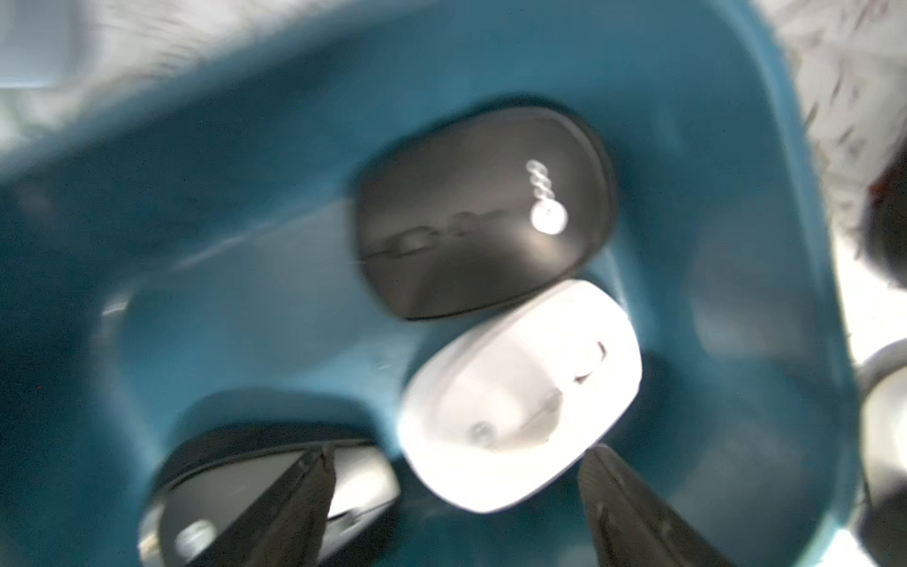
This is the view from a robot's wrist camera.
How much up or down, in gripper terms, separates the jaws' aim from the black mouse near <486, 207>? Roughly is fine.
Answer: Up by 61 mm
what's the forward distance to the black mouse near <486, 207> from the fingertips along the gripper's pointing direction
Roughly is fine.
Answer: 46 mm
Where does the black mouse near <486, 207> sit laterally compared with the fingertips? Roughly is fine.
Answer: Right by 12 mm
